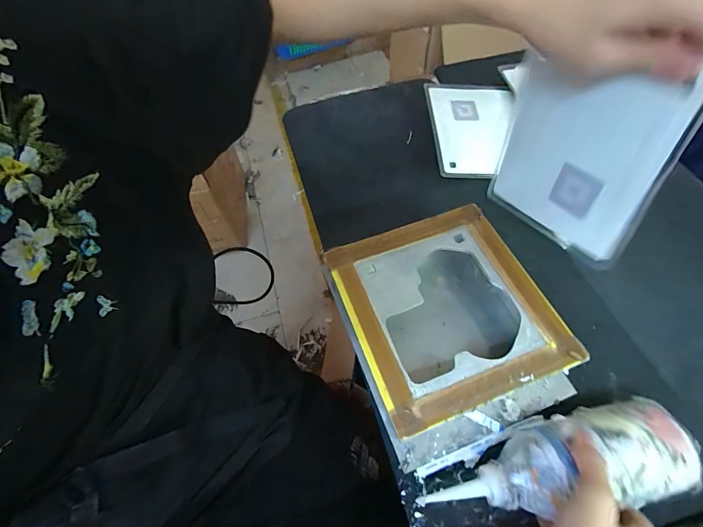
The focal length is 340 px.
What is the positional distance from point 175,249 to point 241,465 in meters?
0.291

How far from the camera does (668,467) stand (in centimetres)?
27.0

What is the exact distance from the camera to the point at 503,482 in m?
0.284

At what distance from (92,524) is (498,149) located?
0.681 meters

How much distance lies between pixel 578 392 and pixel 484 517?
0.529 ft

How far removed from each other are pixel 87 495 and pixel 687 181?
2.806 ft

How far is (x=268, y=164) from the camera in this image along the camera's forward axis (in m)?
1.548

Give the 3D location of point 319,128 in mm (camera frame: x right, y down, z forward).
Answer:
(-56, -238, 606)

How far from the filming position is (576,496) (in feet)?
0.784

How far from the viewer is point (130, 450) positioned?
1.225 ft

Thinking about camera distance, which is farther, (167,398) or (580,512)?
(167,398)

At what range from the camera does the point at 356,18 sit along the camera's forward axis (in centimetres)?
30.2

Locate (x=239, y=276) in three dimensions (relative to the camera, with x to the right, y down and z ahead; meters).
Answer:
(-0.419, 0.050, 1.283)

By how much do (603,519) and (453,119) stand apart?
1.614ft

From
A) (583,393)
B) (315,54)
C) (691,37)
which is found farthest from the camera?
(315,54)

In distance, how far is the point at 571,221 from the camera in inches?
12.64

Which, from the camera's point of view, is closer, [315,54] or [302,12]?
[302,12]

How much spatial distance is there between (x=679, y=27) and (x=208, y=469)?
1.909 feet

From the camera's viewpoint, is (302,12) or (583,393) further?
(583,393)

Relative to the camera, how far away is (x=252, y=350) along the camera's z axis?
1.580ft

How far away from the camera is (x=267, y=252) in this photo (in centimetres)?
128.8

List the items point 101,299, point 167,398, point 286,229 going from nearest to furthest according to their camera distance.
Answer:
point 101,299 → point 167,398 → point 286,229

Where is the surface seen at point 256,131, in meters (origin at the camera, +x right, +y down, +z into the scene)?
(-0.453, -0.630, 1.634)
